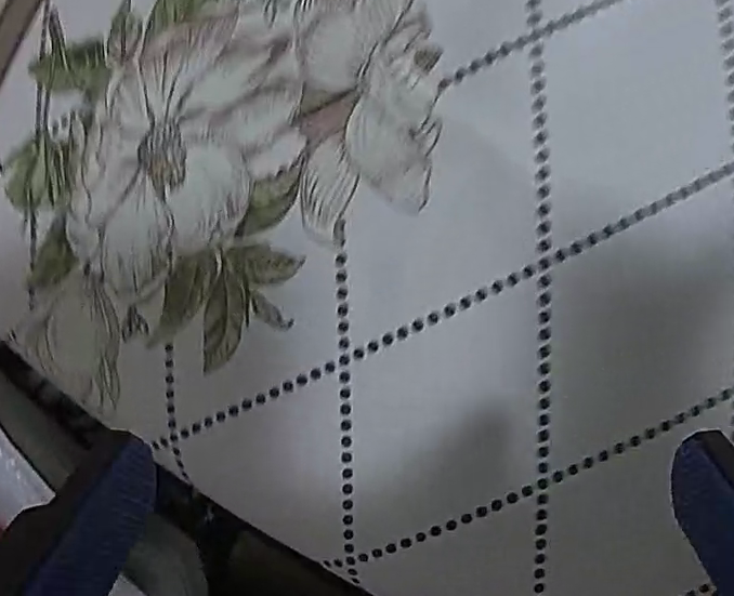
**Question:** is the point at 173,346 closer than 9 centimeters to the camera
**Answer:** no

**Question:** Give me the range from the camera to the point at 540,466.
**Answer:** 18.2 centimeters

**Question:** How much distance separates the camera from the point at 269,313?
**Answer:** 19.7 centimeters

